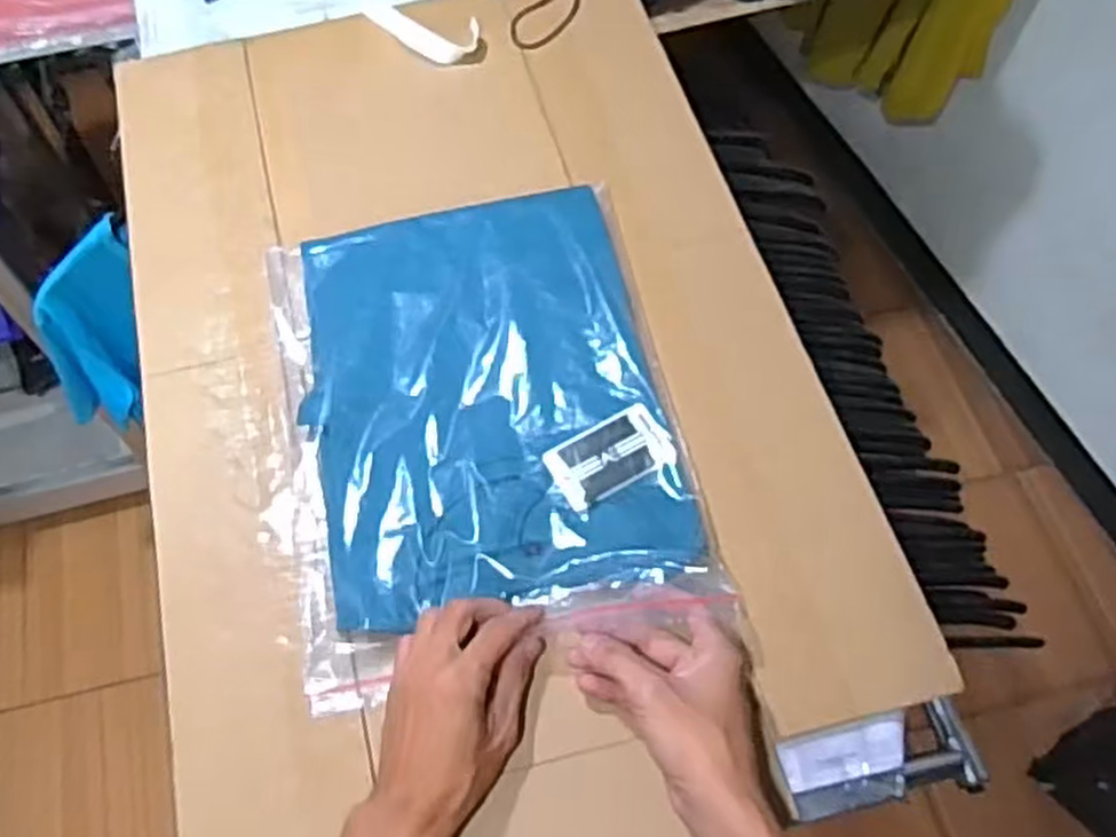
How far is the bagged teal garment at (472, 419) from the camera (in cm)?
66.8
